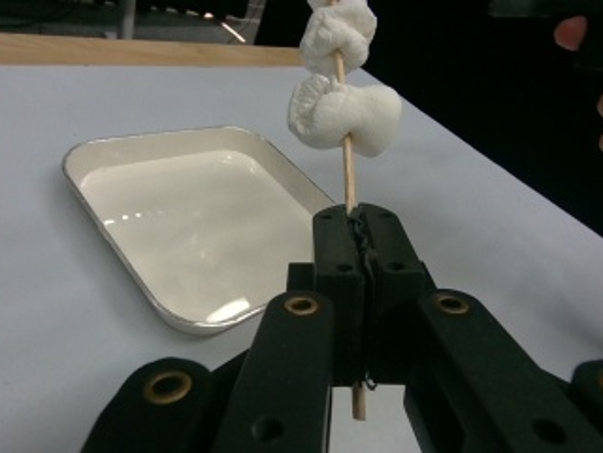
Q: Checking: how far is the spot at column 198, row 314 from my camera right now, in centimetres? Leave out the unit.
A: 21.0
Q: Quick one: depth of the spot at column 313, row 335, in centimetres? Leave out the unit.
A: 6.4
Q: What's the camera's distance to the spot at column 277, row 189, in centimetres? Leave out the unit.
A: 31.2
Q: Next, the distance between the spot at column 517, row 157 and the spot at column 125, row 172. [centimetres] Leave out the unit.
A: 78.0
Q: How far do you reckon the spot at column 277, row 189 is from the spot at column 515, row 406, in centimetres? Leave out the unit.
A: 27.1
